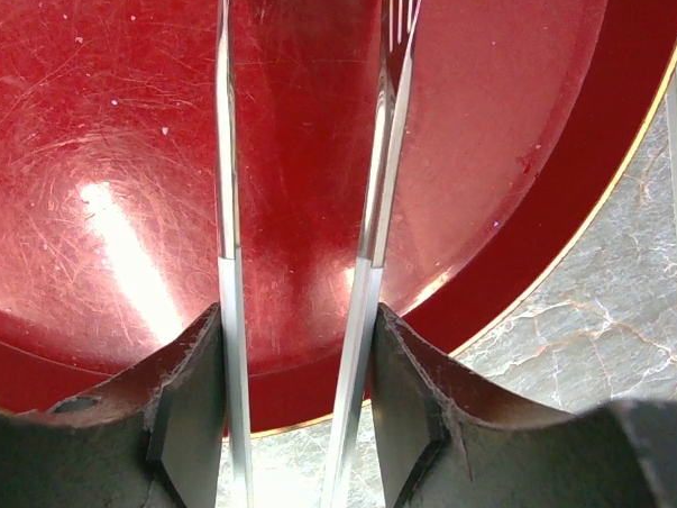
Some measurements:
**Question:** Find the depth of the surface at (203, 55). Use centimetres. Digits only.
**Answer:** 14.9

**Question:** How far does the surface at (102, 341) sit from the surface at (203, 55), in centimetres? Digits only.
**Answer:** 11.1

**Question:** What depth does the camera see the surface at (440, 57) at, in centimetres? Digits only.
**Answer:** 15.7

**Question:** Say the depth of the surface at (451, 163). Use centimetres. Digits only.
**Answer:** 16.9

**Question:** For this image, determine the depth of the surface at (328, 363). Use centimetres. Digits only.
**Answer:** 18.8

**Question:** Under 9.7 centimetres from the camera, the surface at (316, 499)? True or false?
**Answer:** false

